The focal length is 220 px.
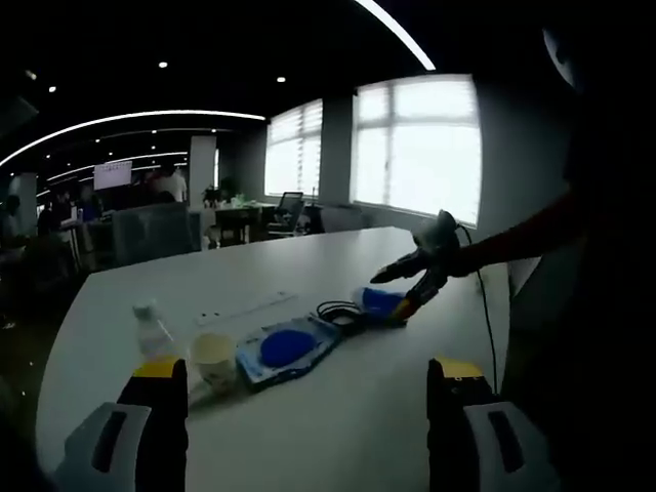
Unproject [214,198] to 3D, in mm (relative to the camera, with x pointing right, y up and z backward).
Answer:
(-1812, 1068, -3386)

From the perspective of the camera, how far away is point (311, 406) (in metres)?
0.272

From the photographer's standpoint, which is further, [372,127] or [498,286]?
[372,127]

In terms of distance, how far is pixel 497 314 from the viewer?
47.5cm

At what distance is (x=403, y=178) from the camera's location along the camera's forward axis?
2358mm

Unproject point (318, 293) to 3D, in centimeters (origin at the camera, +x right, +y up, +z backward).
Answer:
(-0.1, -9.6, -61.1)

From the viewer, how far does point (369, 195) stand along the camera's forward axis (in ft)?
9.167

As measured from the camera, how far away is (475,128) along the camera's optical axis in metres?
1.439

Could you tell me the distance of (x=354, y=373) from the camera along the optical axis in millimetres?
338

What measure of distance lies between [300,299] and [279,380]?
0.281 meters

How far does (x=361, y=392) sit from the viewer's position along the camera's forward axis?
0.298 metres

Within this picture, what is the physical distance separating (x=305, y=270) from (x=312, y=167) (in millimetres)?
3228

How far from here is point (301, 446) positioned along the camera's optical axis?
0.204 metres

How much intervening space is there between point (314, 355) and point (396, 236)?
3.795 ft

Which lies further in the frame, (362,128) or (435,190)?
(362,128)

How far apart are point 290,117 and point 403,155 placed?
105.11 inches

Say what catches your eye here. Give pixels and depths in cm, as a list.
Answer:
- cup (213, 355): 26.4 cm
- tissue pack (379, 301): 50.7 cm

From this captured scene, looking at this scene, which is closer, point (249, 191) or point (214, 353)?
point (214, 353)
